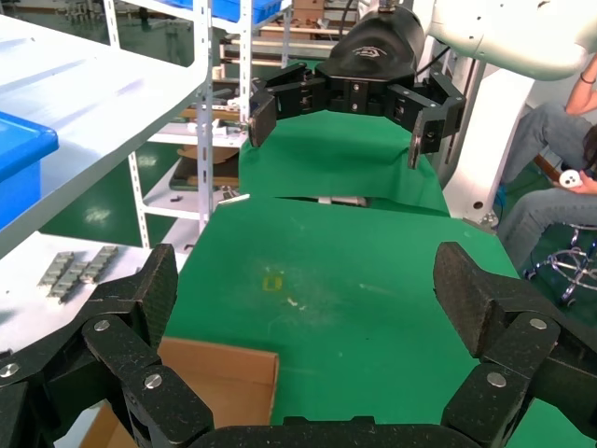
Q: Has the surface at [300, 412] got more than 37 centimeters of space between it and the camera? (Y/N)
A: Y
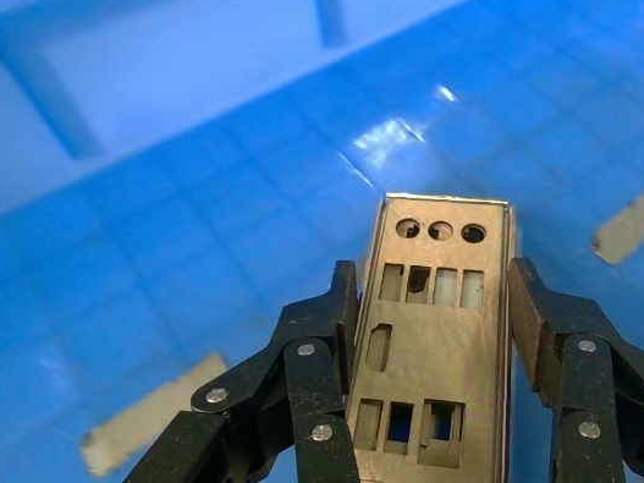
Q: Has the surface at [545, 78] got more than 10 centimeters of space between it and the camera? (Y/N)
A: Y
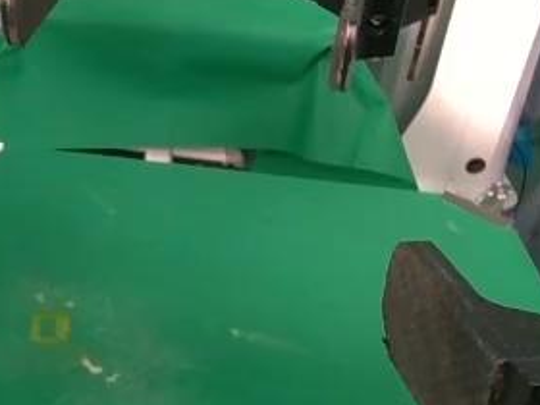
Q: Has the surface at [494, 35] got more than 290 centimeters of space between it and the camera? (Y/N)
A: N
